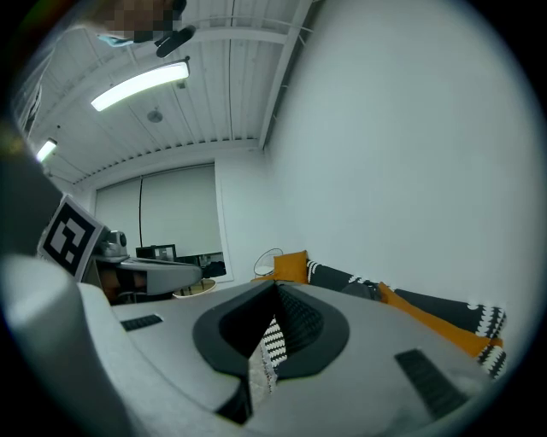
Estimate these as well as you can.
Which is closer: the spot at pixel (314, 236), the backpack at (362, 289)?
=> backpack at (362, 289)
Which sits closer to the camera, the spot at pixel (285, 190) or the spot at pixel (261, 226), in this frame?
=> spot at pixel (285, 190)
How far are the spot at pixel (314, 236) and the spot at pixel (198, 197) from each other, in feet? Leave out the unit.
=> 7.2
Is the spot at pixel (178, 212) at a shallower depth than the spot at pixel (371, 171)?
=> Nope.
